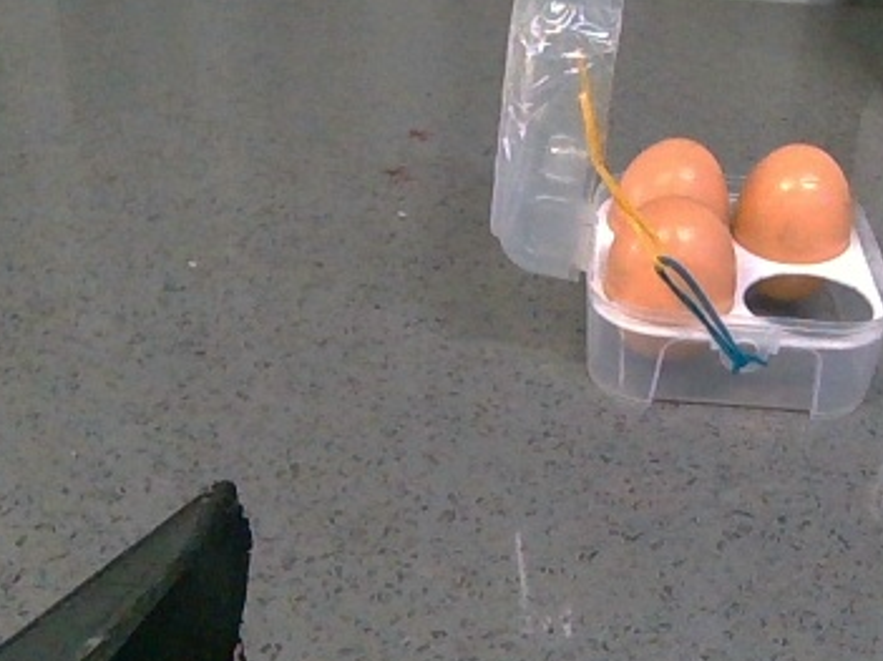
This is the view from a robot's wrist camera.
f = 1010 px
Prompt: After a horizontal flip (left swapped with right), which half of the image would the egg at column 677, row 167 be in, left or right?
Response: left

Prompt: Suppose the photo fades out column by column, beginning on the right. Is the box at column 816, row 345 gone before the middle of the picture?
Response: yes

